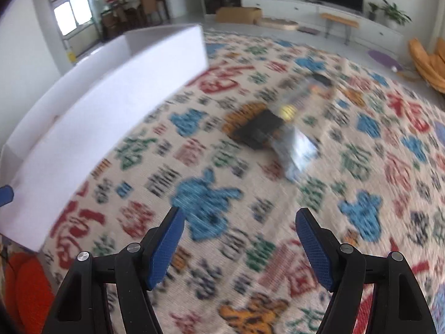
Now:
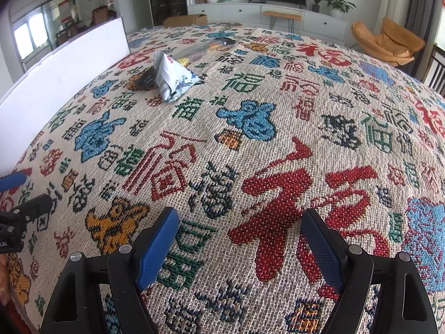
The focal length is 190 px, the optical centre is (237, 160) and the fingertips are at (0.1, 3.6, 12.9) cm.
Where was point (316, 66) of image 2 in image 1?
[406, 135]
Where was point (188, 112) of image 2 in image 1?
[314, 201]
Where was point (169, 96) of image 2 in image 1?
[292, 173]
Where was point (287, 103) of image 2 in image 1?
[390, 197]
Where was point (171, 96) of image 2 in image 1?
[294, 173]
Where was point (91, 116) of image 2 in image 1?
[185, 169]
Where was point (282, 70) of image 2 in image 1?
[383, 144]
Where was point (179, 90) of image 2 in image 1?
[301, 167]
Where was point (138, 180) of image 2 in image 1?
[275, 278]
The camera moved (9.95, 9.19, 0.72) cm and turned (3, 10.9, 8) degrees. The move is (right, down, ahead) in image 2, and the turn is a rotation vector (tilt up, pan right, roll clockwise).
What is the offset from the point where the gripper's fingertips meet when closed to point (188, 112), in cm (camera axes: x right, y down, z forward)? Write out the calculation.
Match in image 1: (314, 201)
Lens distortion: too large to triangulate
Depth by eye ≈ 18.6 cm
Right of the camera ≈ -5.0 cm
Down from the camera ≈ -4.9 cm
Offset = (right, down, depth) − fingertips = (-5.0, -4.9, 18.6) − (0.1, 3.6, 12.9) = (-5.1, -8.5, 5.7) cm
Between the fingers? no
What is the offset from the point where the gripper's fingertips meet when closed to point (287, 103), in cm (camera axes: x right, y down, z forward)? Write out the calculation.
Match in image 1: (390, 197)
Lens distortion: too large to triangulate
Depth by eye ≈ 19.0 cm
Right of the camera ≈ 5.3 cm
Down from the camera ≈ -6.1 cm
Offset = (right, down, depth) − fingertips = (5.3, -6.1, 19.0) − (0.1, 3.6, 12.9) = (5.2, -9.7, 6.1) cm
Between the fingers? no
